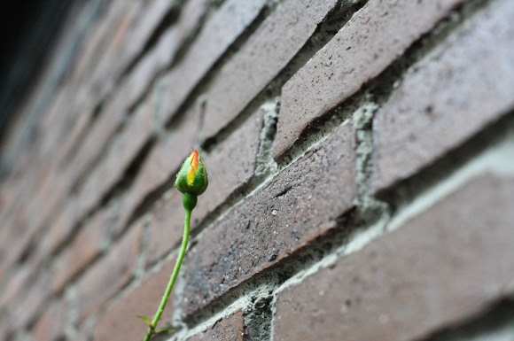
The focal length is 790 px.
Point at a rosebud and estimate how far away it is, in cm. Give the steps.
Pixel: (192, 175)
Endpoints: (190, 194), (195, 150)
Span in pixels = √((195 - 190)² + (194 - 150)²) = 44 px
Actual span ≈ 2.1 cm
Distance from the camera = focal length · actual span / span in pixels = 790 · 2.1 / 44 = 37.7 cm
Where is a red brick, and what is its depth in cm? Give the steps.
Pixel: (274, 221)
Endpoints: (183, 306), (354, 154)
Span in pixels = √((354 - 183)² + (306 - 154)²) = 229 px
Actual span ≈ 10.7 cm
Distance from the camera = focal length · actual span / span in pixels = 790 · 10.7 / 229 = 36.9 cm
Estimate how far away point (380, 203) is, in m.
0.319
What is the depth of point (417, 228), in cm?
29.7
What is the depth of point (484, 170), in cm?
28.2
